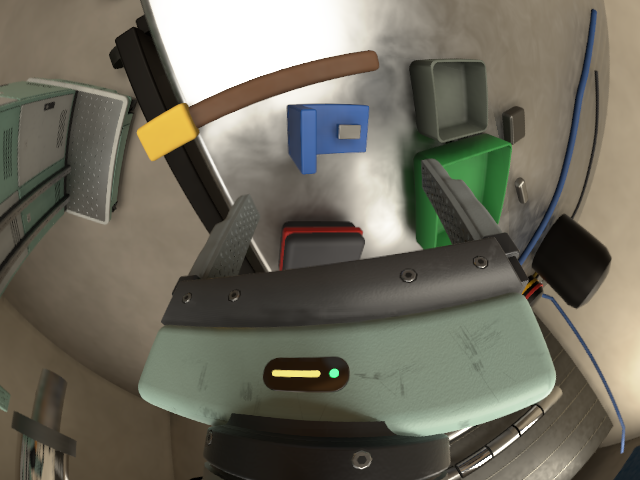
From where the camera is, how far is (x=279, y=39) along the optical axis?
158 millimetres

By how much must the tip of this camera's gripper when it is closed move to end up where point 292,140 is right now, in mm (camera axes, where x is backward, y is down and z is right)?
(-44, -52, -33)

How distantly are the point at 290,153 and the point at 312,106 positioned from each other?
0.159 feet

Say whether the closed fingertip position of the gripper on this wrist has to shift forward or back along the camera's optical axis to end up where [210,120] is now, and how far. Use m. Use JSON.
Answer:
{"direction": "forward", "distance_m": 0.025}

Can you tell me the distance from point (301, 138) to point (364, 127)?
91mm

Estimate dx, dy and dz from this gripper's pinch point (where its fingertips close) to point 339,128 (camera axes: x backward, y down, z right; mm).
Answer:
(-51, -68, 8)

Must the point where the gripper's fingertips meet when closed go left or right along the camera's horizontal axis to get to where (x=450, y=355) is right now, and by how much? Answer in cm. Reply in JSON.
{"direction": "right", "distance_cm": 1.7}

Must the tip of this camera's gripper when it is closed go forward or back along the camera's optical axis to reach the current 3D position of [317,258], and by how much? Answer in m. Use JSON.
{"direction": "forward", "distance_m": 0.107}

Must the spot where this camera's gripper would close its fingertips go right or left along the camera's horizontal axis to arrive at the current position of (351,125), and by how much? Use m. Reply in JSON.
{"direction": "right", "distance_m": 0.019}

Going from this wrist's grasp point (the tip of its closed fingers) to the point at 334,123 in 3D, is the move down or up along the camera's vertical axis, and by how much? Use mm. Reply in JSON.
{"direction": "up", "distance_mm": 78}

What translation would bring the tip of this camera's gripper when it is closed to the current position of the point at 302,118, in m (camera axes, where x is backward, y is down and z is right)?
(-0.003, -0.052, -0.022)

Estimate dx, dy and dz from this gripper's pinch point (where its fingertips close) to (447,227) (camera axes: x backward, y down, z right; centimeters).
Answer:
(4.3, 2.6, 5.3)

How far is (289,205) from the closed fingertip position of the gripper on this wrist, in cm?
12.0

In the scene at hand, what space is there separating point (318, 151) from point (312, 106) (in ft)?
0.147

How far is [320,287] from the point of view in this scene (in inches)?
2.49

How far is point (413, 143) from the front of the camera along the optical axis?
257 mm

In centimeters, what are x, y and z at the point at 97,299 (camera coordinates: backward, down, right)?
(-113.6, 41.5, -155.3)

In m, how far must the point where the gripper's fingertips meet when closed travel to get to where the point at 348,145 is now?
0.101

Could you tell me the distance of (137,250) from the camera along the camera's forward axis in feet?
3.516

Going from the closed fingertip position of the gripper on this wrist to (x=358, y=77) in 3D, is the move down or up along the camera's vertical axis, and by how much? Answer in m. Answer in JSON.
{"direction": "up", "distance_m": 0.127}
